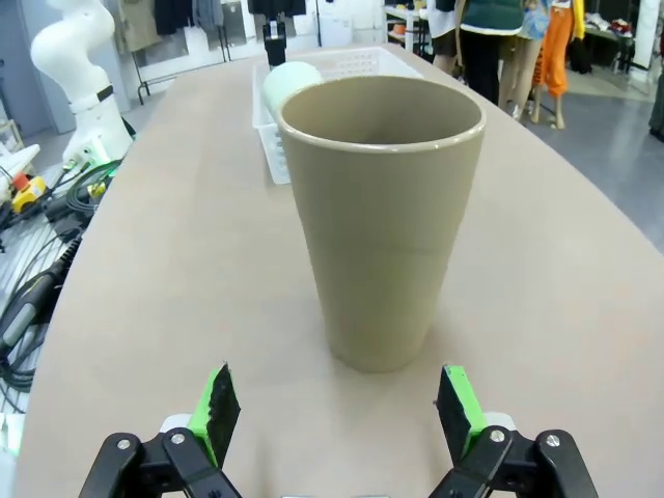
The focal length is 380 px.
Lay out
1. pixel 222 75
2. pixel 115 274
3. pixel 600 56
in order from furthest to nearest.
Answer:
pixel 600 56 → pixel 222 75 → pixel 115 274

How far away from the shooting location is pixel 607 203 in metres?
0.344

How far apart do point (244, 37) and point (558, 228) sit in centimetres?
407.4

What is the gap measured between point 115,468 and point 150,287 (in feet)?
0.826

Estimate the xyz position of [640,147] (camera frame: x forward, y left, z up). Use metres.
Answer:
(2.259, -2.554, 0.950)

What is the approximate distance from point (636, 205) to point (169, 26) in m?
4.292

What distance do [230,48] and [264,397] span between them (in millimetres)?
4164

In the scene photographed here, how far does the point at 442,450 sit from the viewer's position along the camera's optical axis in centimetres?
18.9

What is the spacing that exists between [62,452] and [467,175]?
29.7 centimetres

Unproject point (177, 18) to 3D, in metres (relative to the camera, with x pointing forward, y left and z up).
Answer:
(3.031, 1.591, 2.494)

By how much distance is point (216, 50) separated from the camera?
3.443 metres

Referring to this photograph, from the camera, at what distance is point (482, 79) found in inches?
69.33

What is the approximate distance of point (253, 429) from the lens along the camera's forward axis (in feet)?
0.681

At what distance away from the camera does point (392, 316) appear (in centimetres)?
18.2

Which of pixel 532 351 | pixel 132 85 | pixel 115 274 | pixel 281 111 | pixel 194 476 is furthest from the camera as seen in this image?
pixel 132 85

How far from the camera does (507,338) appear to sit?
0.239 meters

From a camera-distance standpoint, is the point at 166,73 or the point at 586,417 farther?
the point at 166,73

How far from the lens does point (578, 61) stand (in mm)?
3579

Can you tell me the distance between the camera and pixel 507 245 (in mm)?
306

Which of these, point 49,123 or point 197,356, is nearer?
point 197,356

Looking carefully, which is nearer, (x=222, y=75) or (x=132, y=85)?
(x=222, y=75)

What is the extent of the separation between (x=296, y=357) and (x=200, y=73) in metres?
0.849

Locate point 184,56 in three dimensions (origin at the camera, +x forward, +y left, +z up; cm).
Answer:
(339.6, 160.7, 221.2)
